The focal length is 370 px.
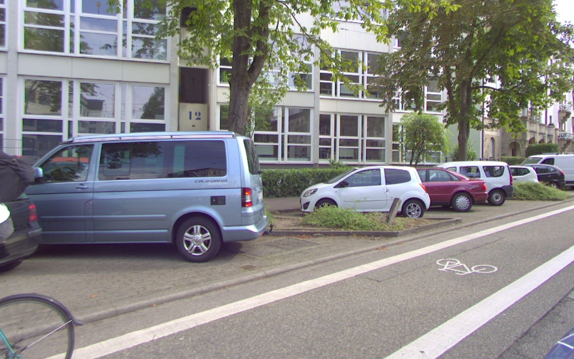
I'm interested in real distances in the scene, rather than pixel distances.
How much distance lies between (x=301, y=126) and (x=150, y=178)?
1689 cm

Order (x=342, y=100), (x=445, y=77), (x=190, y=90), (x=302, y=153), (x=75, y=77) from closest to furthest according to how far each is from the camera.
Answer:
(x=75, y=77) < (x=445, y=77) < (x=302, y=153) < (x=342, y=100) < (x=190, y=90)

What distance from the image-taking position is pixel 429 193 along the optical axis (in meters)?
10.4

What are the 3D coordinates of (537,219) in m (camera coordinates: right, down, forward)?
(6.88, 1.05, 10.75)

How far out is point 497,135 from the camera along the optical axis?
35356mm

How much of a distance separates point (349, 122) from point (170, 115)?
1598 centimetres

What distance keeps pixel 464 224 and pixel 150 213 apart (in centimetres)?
756

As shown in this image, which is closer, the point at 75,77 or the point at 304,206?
the point at 304,206

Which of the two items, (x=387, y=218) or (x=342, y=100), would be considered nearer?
(x=387, y=218)

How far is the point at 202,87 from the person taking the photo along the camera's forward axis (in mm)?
25382

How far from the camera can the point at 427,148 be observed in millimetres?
28516

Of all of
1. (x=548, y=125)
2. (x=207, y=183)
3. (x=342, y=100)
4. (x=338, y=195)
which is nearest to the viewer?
(x=207, y=183)

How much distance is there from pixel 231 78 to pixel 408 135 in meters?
20.3

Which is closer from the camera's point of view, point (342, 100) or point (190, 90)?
point (342, 100)

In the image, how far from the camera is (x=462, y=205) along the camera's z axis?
12390 millimetres

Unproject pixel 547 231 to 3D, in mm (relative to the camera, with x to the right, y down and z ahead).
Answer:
(5867, 1103, 8832)

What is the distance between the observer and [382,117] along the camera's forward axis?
23.8 meters

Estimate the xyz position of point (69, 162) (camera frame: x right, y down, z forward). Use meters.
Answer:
(-1.44, -0.11, 2.41)

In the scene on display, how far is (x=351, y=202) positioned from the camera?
10.4 metres

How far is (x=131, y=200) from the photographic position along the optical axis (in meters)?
5.68

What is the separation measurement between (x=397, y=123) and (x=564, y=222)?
672 inches

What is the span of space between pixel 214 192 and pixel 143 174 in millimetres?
1163

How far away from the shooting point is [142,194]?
5652 millimetres
